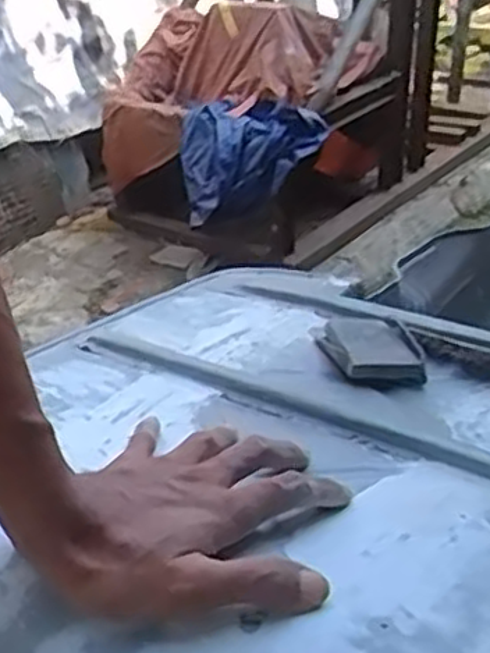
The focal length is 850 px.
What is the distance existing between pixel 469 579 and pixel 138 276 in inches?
59.33

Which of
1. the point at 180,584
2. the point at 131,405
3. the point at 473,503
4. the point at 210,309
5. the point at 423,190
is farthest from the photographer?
the point at 423,190

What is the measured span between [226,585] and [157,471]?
0.088 metres

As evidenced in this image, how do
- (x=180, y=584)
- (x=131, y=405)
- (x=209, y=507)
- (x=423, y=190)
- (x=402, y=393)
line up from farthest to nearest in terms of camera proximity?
(x=423, y=190), (x=402, y=393), (x=131, y=405), (x=209, y=507), (x=180, y=584)

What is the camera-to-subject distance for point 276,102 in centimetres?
176.9

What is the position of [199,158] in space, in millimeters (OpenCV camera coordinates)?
(-98, -353, 1813)

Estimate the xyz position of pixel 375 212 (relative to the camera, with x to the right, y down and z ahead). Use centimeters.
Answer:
(31.8, -28.0, 217.6)

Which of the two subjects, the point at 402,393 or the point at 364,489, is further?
the point at 402,393

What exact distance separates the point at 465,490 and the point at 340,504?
83mm

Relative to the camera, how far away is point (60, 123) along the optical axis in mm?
2171

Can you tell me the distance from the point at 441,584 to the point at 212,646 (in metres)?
0.126

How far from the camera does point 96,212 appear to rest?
7.061 feet

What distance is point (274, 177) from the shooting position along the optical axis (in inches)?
69.60

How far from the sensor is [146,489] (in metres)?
0.422

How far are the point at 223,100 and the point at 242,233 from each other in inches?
11.33

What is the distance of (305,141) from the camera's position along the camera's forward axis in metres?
1.719

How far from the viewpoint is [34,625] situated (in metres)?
0.392

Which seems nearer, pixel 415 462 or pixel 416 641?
pixel 416 641

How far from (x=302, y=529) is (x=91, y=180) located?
6.452 ft

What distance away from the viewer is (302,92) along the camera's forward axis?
1856 mm

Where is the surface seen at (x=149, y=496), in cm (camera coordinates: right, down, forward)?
(-4.8, 8.5, 41.8)

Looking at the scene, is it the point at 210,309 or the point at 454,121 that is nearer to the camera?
the point at 210,309

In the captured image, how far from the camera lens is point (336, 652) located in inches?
14.83
